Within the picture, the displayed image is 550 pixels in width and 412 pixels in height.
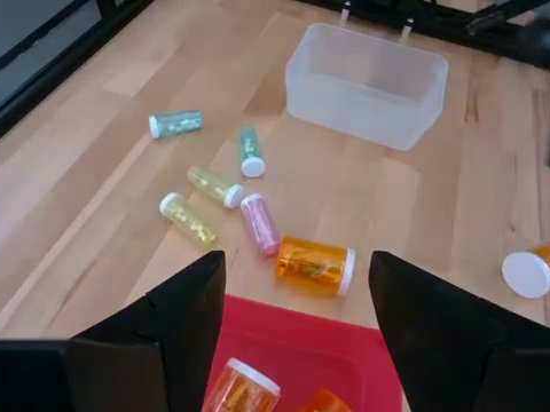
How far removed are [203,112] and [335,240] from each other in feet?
0.775

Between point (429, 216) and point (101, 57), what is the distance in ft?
1.585

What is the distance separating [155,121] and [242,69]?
0.565 ft

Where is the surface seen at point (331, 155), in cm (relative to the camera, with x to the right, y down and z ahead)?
(6.9, -6.2, 45.7)

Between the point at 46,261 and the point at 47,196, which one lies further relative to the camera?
the point at 47,196

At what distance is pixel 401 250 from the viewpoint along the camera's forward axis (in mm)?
392

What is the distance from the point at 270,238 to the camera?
14.32 inches

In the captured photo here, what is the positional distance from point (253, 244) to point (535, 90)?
0.511 m

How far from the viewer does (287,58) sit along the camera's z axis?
55.6 cm

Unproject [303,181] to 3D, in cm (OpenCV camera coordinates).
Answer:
(3.2, -2.8, 43.0)

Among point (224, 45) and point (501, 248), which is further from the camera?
point (224, 45)

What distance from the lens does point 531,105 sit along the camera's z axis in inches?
21.82

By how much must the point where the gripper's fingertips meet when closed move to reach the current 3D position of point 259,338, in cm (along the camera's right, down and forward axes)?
(-2.0, 9.5, 21.3)

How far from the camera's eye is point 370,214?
1.357 ft

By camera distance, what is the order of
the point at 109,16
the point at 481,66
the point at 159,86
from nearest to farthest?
the point at 159,86
the point at 109,16
the point at 481,66

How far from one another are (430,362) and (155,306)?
0.179 ft

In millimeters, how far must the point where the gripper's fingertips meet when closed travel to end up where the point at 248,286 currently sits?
250

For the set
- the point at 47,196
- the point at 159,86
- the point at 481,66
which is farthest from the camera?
the point at 481,66

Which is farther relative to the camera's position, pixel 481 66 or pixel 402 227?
pixel 481 66

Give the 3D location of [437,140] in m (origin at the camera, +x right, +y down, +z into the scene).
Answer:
(0.211, -0.086, 0.491)

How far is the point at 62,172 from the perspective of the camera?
1.314ft

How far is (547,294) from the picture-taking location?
1.252 ft

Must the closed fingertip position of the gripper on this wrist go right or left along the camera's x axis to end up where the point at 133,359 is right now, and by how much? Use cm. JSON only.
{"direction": "left", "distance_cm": 2.7}

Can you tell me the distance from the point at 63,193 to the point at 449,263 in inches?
16.26

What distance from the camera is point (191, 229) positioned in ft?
1.211

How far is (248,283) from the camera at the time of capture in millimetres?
354

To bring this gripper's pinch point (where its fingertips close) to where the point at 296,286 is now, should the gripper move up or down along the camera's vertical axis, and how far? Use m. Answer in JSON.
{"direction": "down", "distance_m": 0.057}
